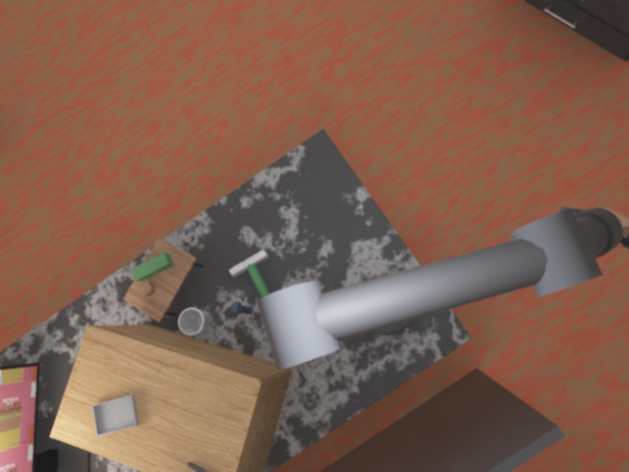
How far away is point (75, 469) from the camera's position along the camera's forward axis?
1333 mm

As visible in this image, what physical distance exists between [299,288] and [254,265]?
67.6 centimetres

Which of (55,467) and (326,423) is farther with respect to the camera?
(55,467)

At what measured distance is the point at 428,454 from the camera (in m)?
1.190

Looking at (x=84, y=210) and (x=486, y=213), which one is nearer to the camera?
(x=486, y=213)

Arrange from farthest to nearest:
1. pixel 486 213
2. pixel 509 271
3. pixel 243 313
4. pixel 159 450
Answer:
pixel 486 213 → pixel 243 313 → pixel 159 450 → pixel 509 271

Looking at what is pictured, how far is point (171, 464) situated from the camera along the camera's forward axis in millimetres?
1023

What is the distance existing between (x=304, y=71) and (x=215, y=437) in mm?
1789

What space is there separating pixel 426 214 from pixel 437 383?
70.7 centimetres

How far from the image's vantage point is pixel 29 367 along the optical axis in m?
1.271

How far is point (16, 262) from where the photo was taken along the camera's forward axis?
2459mm

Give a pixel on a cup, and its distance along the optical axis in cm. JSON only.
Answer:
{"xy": [195, 321], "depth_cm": 133.3}

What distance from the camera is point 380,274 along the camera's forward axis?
1268 millimetres

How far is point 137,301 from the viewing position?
51.21 inches

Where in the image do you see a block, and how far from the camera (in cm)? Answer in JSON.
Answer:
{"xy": [152, 266], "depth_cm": 127.1}

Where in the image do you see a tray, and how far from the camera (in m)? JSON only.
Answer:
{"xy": [115, 415], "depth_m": 1.064}

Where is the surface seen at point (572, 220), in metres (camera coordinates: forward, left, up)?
(0.667, -0.362, 0.021)

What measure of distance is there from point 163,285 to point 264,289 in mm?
264

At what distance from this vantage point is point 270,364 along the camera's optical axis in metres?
1.251

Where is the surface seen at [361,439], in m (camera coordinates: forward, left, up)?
(1.985, -0.193, -0.833)
